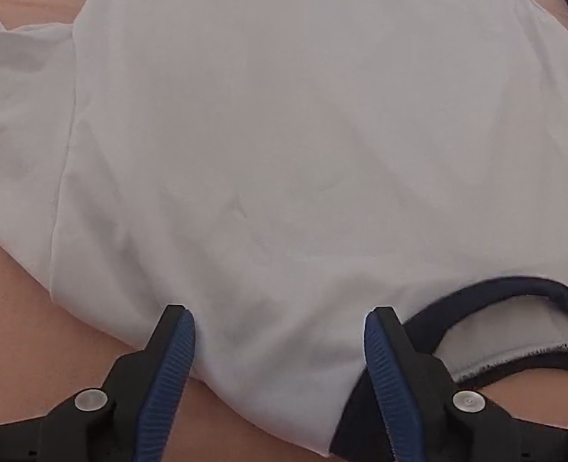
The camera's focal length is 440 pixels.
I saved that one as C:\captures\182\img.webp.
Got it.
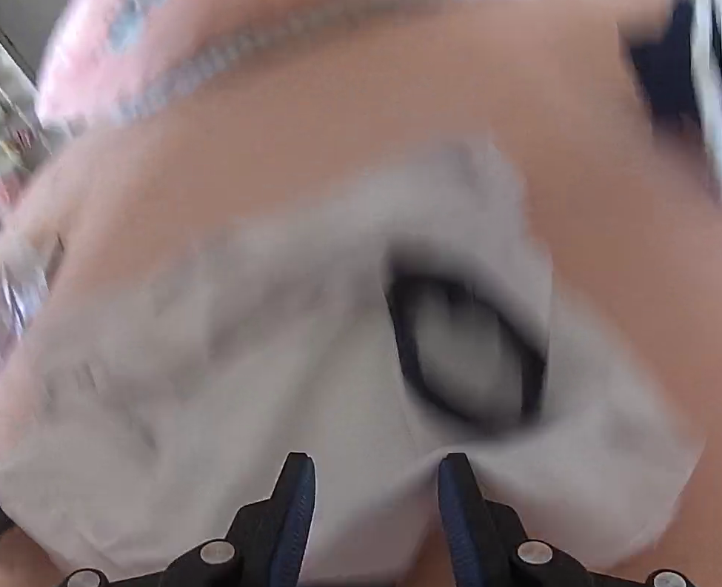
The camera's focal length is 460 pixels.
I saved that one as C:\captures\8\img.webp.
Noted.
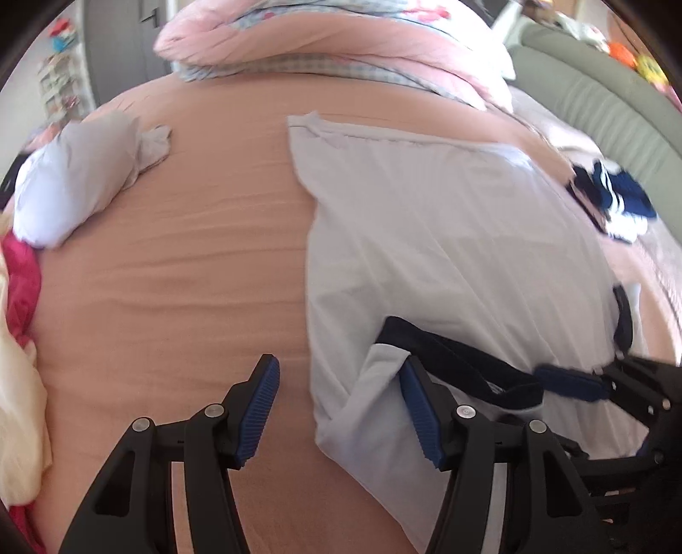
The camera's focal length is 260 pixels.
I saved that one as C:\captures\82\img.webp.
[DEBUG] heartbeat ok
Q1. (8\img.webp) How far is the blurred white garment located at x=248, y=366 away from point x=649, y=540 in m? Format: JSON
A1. {"estimate_m": 0.183}

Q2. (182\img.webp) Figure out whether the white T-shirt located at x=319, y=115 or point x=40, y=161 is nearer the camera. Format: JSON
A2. {"estimate": "point x=40, y=161"}

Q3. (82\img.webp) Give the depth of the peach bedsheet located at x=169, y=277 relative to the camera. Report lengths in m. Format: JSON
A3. {"estimate_m": 0.142}

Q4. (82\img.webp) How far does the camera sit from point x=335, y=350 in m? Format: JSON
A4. {"estimate_m": 0.123}

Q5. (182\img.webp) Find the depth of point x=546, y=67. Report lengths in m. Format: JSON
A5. {"estimate_m": 0.267}

